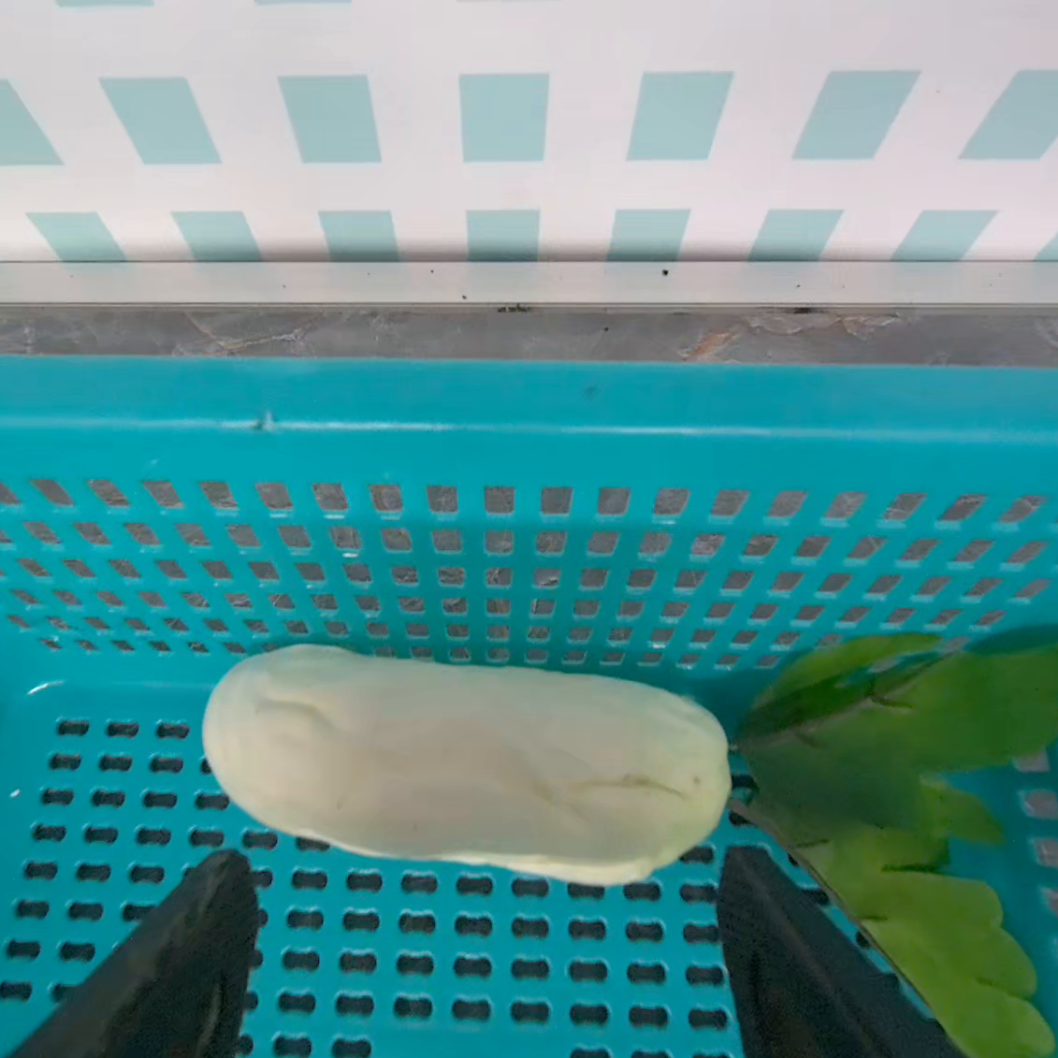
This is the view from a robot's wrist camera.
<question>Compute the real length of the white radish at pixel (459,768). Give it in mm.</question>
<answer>126 millimeters</answer>
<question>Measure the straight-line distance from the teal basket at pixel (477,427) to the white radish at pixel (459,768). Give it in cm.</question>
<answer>7 centimeters</answer>
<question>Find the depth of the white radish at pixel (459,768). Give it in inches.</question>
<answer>5 inches</answer>
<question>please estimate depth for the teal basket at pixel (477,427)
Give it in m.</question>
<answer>0.10 meters</answer>
